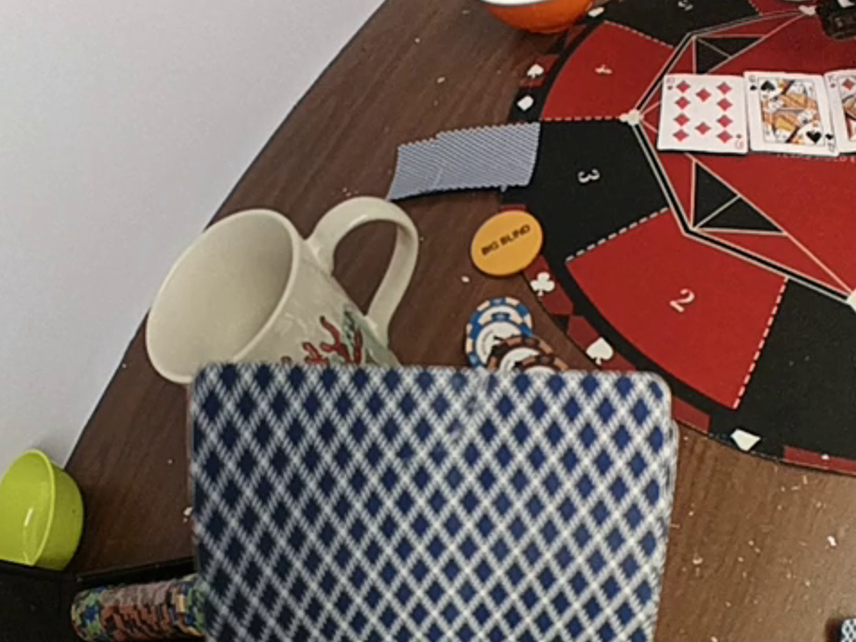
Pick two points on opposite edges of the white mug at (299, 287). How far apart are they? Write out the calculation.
Actual span: about 13.4 cm
Opposite edges: (155, 300), (410, 278)
Span in the image = sqrt((410 - 155)^2 + (300 - 278)^2) = 256 px
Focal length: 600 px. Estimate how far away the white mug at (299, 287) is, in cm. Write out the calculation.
Distance from the camera = focal length * actual span / span in the image = 600 * 13.4 / 256 = 31.4 cm
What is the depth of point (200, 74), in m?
0.479
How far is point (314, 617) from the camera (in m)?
0.065
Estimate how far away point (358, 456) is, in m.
0.064
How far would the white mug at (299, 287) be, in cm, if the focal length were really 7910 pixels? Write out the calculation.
Distance from the camera = focal length * actual span / span in the image = 7910 * 13.4 / 256 = 414.0 cm
